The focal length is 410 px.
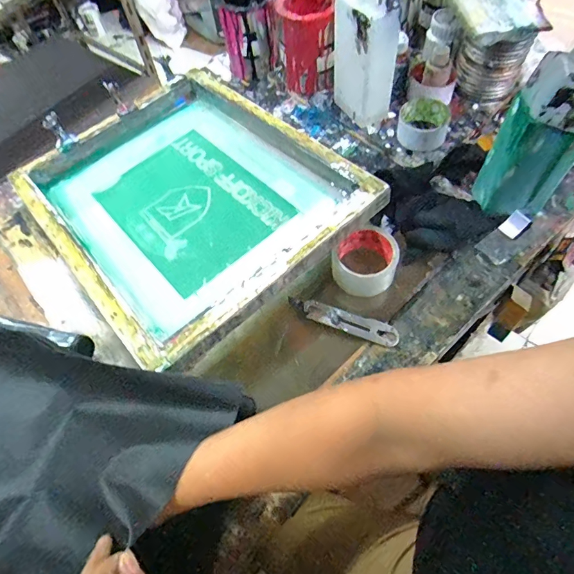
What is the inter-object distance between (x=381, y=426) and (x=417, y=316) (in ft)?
0.910

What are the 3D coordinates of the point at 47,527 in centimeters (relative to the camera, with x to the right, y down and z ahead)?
(-24.5, 24.5, 43.7)

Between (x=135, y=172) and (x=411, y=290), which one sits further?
(x=135, y=172)

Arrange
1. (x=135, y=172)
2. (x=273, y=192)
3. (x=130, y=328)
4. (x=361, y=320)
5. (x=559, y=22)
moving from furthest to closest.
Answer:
1. (x=559, y=22)
2. (x=135, y=172)
3. (x=273, y=192)
4. (x=361, y=320)
5. (x=130, y=328)

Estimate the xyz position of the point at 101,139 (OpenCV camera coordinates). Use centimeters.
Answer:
(-33.8, -27.1, 74.7)

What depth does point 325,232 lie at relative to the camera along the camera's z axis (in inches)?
21.17

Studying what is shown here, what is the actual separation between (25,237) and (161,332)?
0.352m

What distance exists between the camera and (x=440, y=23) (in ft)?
2.291

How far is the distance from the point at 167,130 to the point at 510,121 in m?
0.580

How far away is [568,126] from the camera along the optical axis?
1.591 ft

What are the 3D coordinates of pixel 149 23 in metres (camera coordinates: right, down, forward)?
(-0.804, -1.549, 2.365)

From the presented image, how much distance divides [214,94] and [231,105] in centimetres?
4.7

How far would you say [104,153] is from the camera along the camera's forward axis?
76.1 centimetres

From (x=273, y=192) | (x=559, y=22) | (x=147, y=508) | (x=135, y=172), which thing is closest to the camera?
(x=147, y=508)

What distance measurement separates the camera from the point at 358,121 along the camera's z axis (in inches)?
28.76

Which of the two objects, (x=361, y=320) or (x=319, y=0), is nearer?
(x=361, y=320)

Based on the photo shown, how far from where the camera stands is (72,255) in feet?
1.925

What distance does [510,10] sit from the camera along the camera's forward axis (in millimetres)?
580

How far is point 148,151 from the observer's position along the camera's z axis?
765mm

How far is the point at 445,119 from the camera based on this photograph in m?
0.668

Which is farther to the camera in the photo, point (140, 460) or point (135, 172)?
point (135, 172)

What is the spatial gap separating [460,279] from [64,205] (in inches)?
25.88

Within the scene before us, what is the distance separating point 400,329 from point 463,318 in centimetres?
8.8
